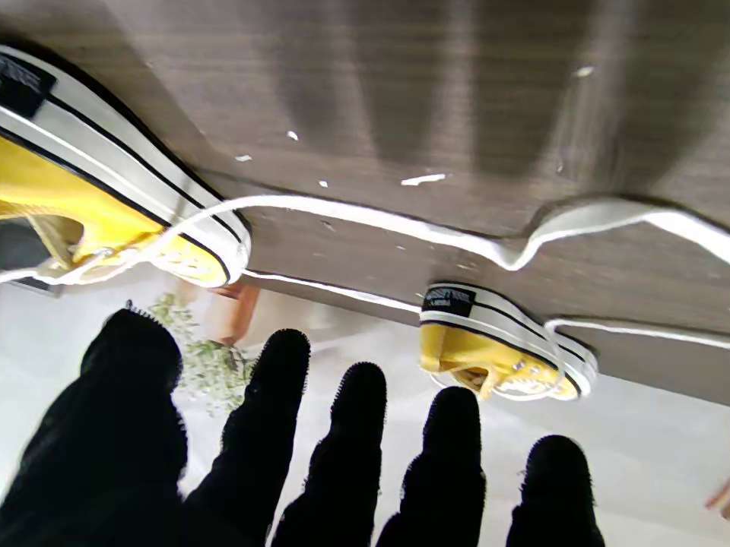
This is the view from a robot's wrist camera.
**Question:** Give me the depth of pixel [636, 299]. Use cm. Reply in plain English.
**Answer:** Close to 24.6 centimeters.

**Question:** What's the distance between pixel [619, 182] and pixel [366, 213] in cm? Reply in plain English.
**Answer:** Close to 11.3 centimeters.

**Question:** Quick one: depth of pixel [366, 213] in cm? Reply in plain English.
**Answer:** Estimated at 22.0 centimeters.

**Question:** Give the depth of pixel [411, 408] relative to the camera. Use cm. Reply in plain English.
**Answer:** 53.4 centimeters.

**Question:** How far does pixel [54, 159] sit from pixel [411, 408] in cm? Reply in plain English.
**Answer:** That's roughly 47.8 centimeters.

